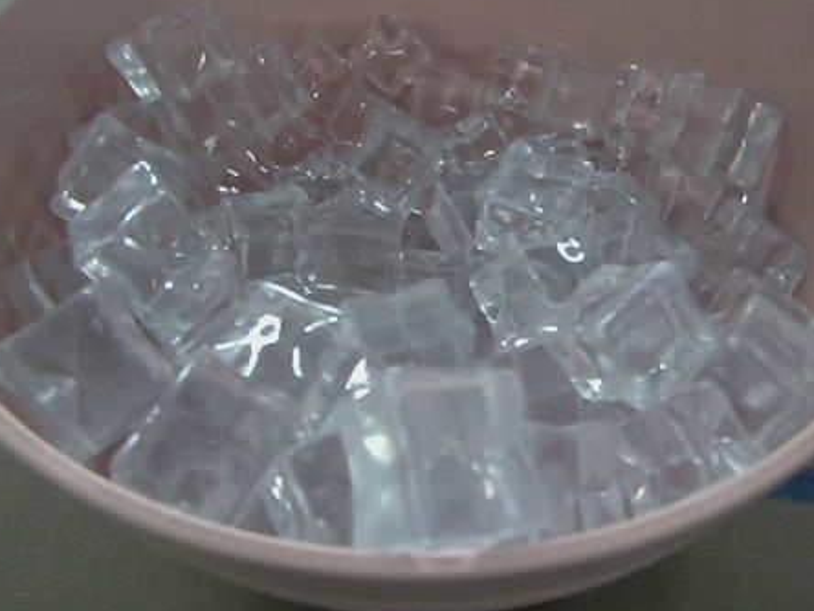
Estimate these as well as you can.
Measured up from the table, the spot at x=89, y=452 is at 7.6cm.
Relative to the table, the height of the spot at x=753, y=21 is 8.2cm.
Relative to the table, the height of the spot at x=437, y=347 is 6.7cm.
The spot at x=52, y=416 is 8.0cm above the table.
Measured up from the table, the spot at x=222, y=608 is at 0.0cm.
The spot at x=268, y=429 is 7.6cm above the table.
